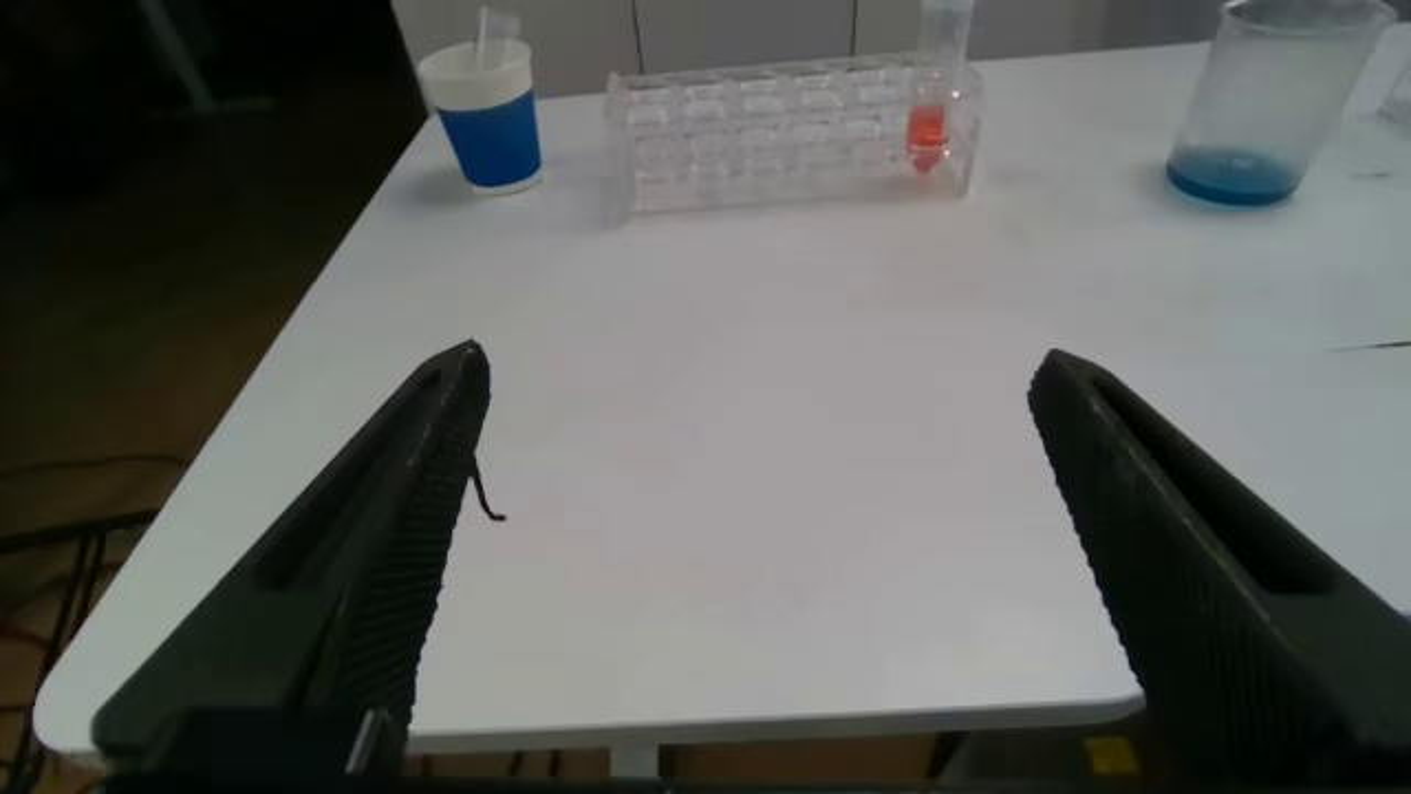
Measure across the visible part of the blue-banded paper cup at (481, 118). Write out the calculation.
Real size ≈ 6.2 cm
Edge pixels: (444, 122), (534, 113)
Size in pixels = sqrt((534 - 444)^2 + (122 - 113)^2) = 90 px
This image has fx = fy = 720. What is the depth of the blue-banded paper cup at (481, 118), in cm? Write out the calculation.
Distance = focal length * real size / size in pixels = 720 * 6.2 / 90 = 49.6 cm
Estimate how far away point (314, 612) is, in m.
0.07
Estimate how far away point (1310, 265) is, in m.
0.39
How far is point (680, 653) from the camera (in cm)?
25.9
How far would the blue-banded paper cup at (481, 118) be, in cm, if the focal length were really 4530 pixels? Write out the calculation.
Distance = focal length * real size / size in pixels = 4530 * 6.2 / 90 = 312.1 cm
